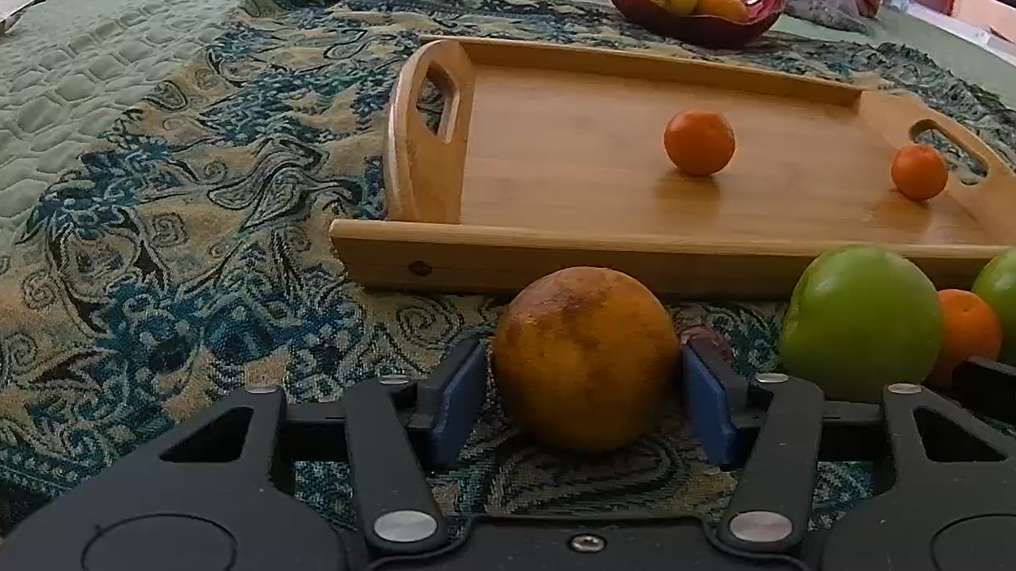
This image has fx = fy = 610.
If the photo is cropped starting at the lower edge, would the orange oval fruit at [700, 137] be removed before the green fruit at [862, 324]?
no
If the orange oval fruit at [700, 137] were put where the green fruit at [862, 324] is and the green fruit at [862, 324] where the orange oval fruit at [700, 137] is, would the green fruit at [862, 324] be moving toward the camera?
no
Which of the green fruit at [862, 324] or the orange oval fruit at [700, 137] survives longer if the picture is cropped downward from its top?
the green fruit
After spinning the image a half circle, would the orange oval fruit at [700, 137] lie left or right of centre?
left
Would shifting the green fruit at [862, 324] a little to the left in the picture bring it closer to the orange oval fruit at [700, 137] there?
yes
